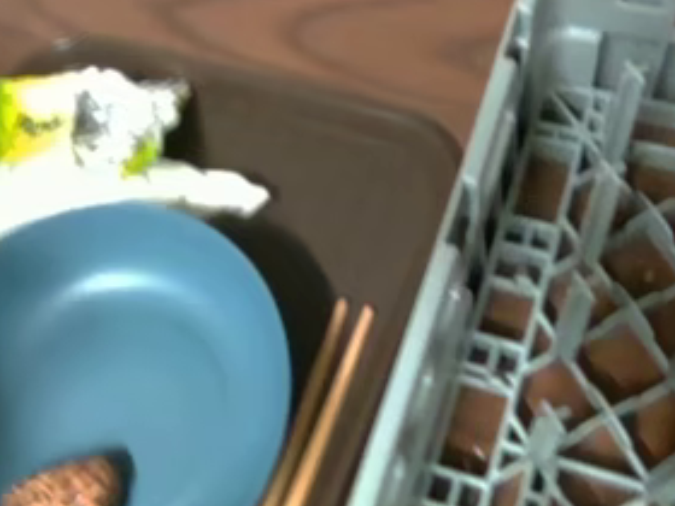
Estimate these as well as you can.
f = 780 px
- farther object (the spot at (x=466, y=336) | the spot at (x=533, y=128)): the spot at (x=533, y=128)
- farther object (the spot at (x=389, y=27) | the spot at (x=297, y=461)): the spot at (x=389, y=27)
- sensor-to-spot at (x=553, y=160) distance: 41.9 cm
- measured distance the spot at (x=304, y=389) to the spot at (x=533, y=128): 18.5 cm
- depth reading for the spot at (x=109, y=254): 41.5 cm
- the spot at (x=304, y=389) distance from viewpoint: 38.9 cm
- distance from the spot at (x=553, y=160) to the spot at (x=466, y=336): 11.9 cm
